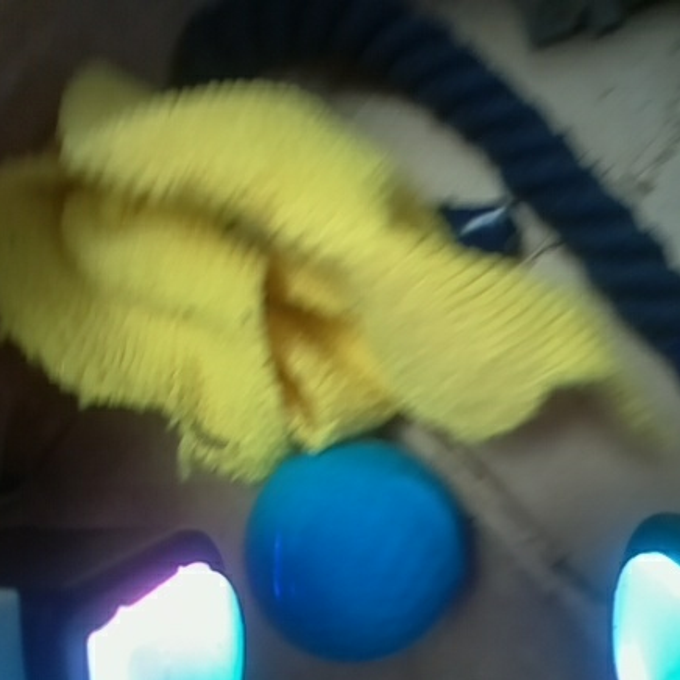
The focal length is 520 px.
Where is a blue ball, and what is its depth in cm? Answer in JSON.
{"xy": [357, 546], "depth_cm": 8.4}
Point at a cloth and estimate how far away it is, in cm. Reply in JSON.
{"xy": [211, 258], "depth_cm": 8.6}
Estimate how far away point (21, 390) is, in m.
0.114
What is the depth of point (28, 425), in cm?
11.8
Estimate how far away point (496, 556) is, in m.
0.119
